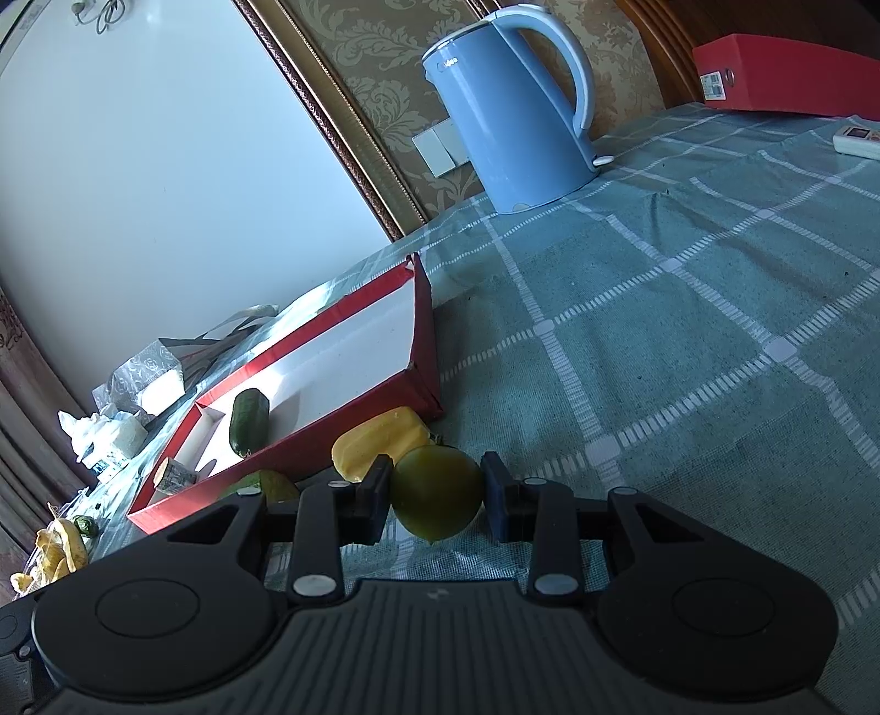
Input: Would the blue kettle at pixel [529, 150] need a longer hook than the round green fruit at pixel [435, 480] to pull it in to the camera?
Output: Yes
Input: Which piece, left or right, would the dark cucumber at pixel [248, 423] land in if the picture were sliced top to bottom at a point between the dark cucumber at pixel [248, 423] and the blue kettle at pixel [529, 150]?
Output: Left
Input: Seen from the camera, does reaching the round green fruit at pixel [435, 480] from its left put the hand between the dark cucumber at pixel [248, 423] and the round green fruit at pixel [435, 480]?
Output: Yes
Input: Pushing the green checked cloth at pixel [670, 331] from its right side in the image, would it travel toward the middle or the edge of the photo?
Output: The middle
